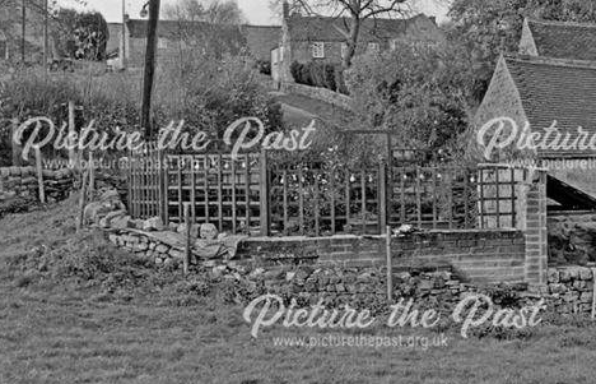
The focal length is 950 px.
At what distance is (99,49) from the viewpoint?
5363 centimetres

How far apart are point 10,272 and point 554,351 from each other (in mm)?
8064

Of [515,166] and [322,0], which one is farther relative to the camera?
[322,0]

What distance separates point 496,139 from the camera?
21.3 meters

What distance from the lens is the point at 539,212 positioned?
14.8 m

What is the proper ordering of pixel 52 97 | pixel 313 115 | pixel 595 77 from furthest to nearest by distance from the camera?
pixel 313 115 → pixel 52 97 → pixel 595 77

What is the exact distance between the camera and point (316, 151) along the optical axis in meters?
17.5

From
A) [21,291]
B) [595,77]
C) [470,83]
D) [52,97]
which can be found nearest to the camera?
[21,291]

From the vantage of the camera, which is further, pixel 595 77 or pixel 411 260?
pixel 595 77

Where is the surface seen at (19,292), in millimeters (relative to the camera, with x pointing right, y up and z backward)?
(-3838, -1384, -13796)

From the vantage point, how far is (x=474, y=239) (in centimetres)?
1483

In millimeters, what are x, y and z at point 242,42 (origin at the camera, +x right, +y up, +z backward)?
(-3425, 9329, -59734)

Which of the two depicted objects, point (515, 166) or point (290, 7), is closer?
point (515, 166)

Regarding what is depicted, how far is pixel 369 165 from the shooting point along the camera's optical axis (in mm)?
15794

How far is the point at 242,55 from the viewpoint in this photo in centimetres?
4397

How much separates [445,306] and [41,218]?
340 inches

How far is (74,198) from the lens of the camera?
65.1 ft

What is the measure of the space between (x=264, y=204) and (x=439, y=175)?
2.89 m

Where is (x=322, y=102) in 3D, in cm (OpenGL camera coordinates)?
(130, 460, -4900)

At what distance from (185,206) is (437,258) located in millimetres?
4137

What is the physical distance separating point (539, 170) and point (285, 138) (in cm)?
930

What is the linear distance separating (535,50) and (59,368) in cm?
2223

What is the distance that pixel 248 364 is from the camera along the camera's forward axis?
1067 cm
